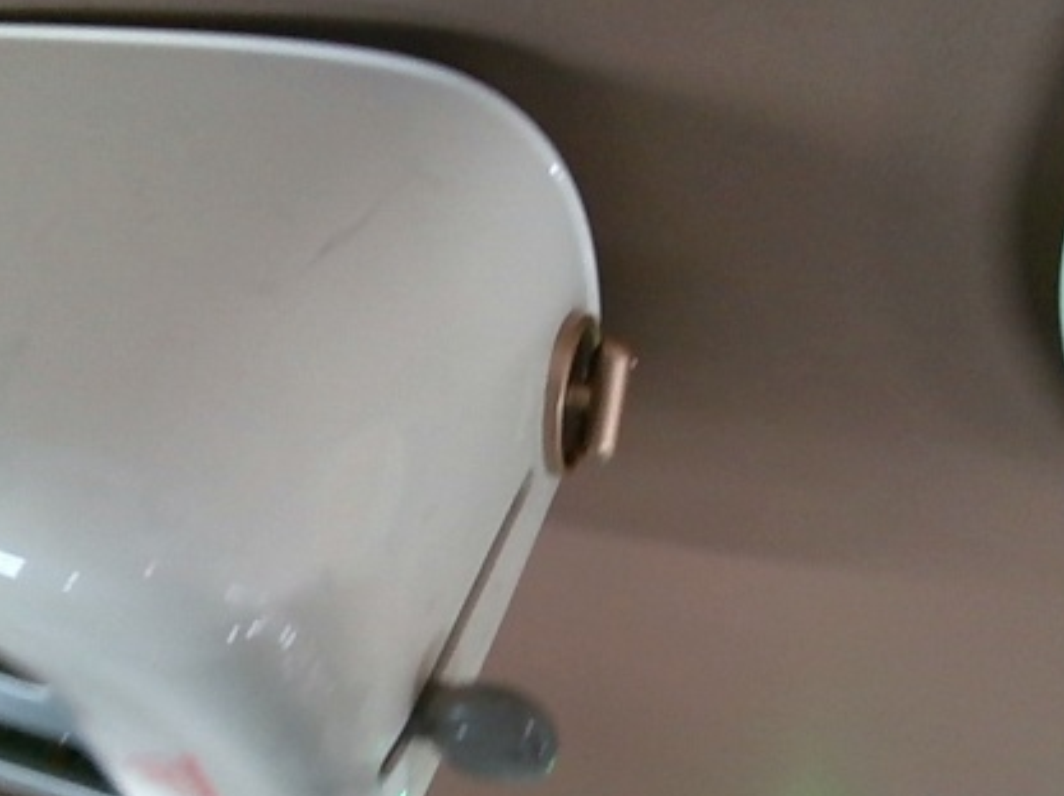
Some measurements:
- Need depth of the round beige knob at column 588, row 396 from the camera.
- 23.3 cm
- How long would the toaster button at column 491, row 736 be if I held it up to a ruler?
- 2.7 cm
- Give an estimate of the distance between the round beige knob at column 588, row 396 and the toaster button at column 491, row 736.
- 9.5 cm
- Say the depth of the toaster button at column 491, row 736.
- 17.0 cm
